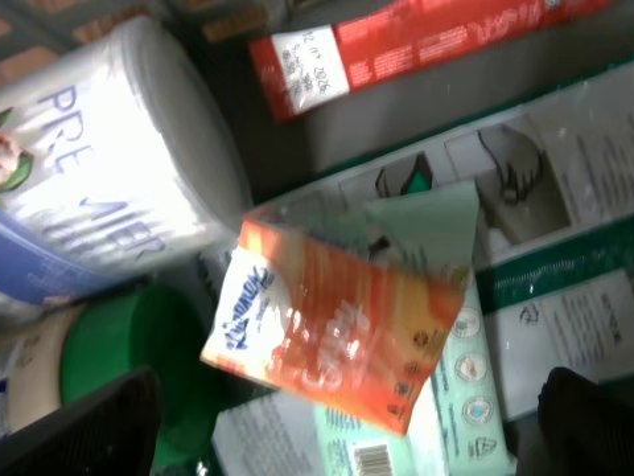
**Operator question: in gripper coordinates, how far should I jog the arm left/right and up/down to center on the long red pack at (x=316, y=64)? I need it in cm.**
1.2 centimetres to the left / 5.9 centimetres up

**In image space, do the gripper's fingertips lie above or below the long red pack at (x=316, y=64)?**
below

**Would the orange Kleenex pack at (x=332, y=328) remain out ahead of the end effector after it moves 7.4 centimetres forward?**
no

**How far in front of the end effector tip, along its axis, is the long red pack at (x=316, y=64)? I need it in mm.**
122 millimetres

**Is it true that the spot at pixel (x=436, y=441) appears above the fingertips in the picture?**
no

